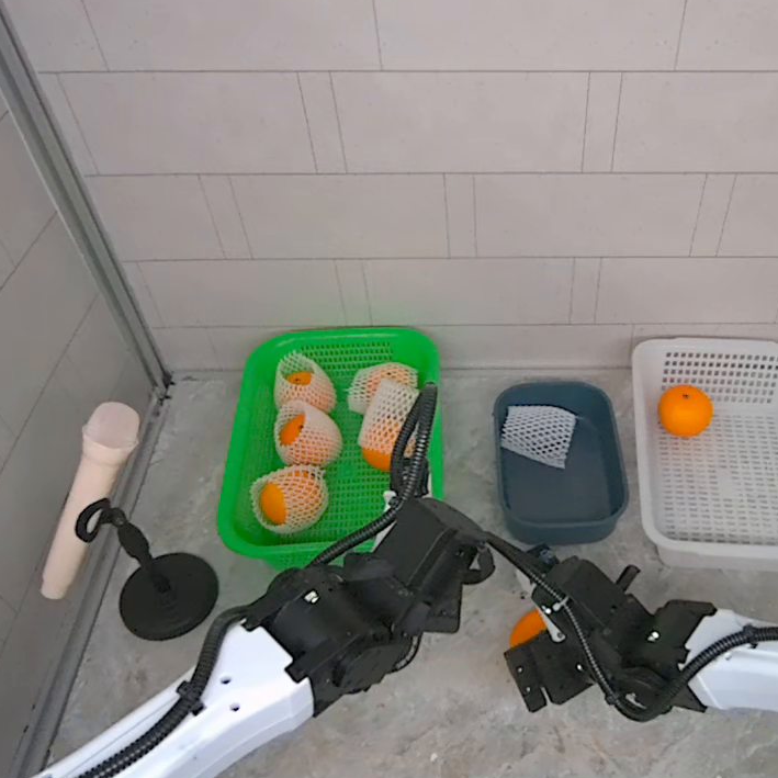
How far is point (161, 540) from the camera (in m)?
1.028
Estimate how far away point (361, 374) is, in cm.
114.0
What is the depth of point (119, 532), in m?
0.859
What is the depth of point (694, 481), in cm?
109.5
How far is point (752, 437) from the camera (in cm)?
114.7
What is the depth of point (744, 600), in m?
0.986
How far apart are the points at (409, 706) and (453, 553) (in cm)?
39.7
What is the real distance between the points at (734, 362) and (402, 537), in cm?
72.1
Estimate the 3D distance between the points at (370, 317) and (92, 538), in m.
0.514
